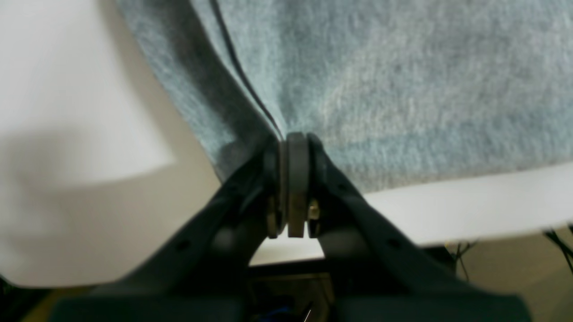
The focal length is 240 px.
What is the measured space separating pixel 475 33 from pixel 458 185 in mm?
74

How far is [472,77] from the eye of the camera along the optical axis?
0.108 m

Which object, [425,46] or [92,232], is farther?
[92,232]

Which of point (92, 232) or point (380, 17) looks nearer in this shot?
point (380, 17)

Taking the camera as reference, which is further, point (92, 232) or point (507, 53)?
point (92, 232)

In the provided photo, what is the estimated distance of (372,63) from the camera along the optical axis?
0.349 ft

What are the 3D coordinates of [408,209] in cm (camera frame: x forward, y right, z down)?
(13.9, 6.7, 2.6)

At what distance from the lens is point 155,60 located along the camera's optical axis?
4.18 inches

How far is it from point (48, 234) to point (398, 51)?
26.0 centimetres

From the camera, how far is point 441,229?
140mm

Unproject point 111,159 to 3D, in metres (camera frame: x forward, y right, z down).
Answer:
(0.140, -0.104, -0.002)

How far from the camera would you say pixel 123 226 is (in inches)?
6.23

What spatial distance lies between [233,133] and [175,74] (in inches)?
1.40

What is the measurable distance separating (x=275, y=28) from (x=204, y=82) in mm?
39

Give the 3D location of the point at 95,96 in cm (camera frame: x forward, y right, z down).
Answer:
(12.8, -10.4, -3.6)

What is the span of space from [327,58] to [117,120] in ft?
0.374

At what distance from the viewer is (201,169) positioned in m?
0.129

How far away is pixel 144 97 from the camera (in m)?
0.121

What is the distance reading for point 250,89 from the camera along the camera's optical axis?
0.106 m

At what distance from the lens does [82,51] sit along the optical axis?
120mm

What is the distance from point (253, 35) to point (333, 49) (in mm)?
35
